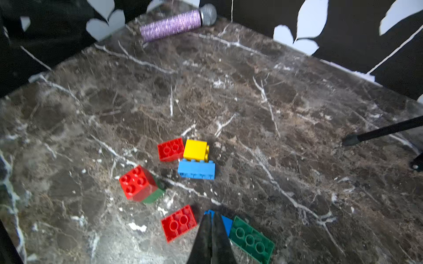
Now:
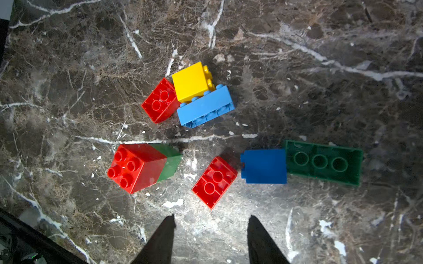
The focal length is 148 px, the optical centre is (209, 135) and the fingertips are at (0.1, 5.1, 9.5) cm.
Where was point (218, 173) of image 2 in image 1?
[185, 218]
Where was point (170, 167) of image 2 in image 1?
[152, 197]
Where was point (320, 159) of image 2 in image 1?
[250, 238]
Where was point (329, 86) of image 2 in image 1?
[270, 196]
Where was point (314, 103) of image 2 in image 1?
[260, 201]
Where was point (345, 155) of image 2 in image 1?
[265, 243]
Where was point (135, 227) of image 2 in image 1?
[92, 233]
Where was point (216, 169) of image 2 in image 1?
[185, 214]
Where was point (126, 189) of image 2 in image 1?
[127, 195]
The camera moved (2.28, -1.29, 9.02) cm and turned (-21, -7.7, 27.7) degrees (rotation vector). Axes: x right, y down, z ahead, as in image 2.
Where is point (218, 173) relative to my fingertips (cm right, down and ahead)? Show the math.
Match in image 1: (185, 218)
Lens distortion: small, but non-square pixels can throw off triangulation
Depth by eye ≈ 17.3 cm
Right of the camera ≈ 1.1 cm
Down from the camera ≈ 4.1 cm
From the fingertips = (right, down, depth) - fingertips = (1.1, 4.1, 17.3) - (0.1, 5.1, 9.5) = (1.0, -1.0, 7.8) cm
If I closed now, would that point be between the fingertips? no
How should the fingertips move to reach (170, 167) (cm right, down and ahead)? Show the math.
Match in image 1: (152, 197)
Lens distortion: small, but non-square pixels can throw off triangulation
Depth by eye ≈ 18.8 cm
Right of the camera ≈ -4.9 cm
Down from the camera ≈ 3.8 cm
From the fingertips = (right, down, depth) - fingertips = (-4.9, 3.8, 18.8) - (0.1, 5.1, 9.5) = (-5.0, -1.3, 9.3) cm
If I closed now, would that point be between the fingertips? no
